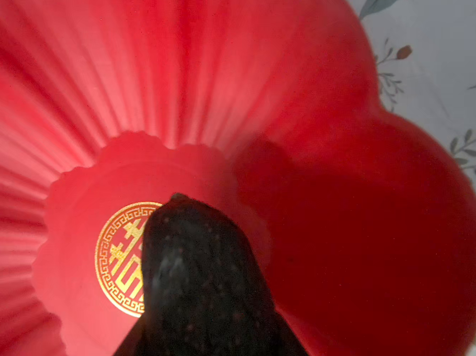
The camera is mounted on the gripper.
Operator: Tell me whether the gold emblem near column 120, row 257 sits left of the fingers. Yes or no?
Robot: Yes
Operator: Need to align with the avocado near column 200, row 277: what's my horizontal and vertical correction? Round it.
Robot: Left 0.00 m, then up 0.04 m
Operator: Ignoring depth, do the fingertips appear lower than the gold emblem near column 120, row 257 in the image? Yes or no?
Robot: Yes
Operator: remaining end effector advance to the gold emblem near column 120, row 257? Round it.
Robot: 0.04 m
